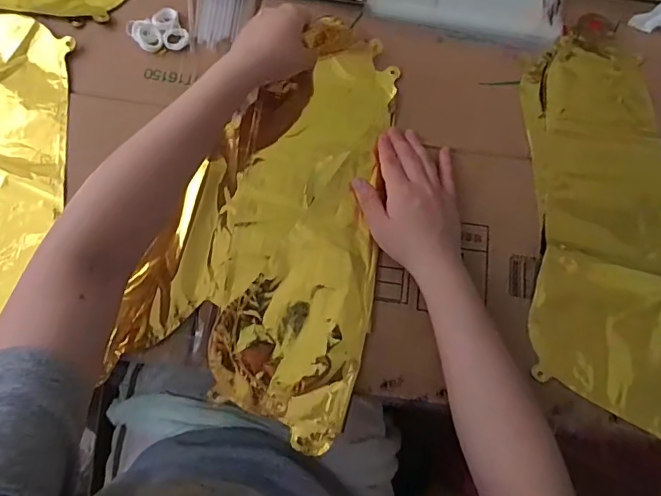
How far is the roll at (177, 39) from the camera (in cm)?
49.4
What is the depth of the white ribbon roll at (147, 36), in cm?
49.2
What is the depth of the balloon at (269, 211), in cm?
45.7
